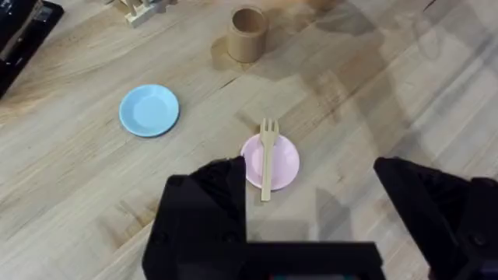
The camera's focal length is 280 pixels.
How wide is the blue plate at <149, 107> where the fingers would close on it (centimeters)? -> 7.8 cm.
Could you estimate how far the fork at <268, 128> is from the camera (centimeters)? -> 38.5 cm.
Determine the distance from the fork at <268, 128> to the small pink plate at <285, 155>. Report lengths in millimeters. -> 43 mm.
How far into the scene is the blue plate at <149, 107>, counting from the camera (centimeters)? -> 39.5 cm.
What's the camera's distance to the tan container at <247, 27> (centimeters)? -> 42.5 cm.
